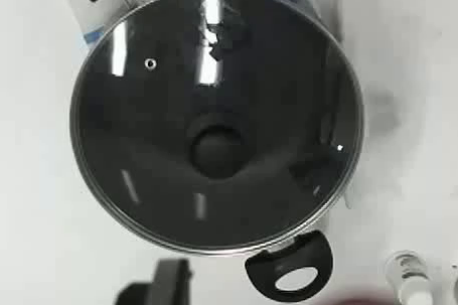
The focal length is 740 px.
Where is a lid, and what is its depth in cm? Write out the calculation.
Location: (214, 114)
Edge pixels: (71, 120), (360, 115)
Size in pixels = sqrt((360 - 71)^2 + (120 - 115)^2) = 289 px
Physical size: about 24.2 cm
Depth = focal length * physical size / size in pixels = 740 * 24.2 / 289 = 62.0 cm
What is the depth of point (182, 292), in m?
0.141
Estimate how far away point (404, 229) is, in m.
0.808
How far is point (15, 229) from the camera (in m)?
0.797
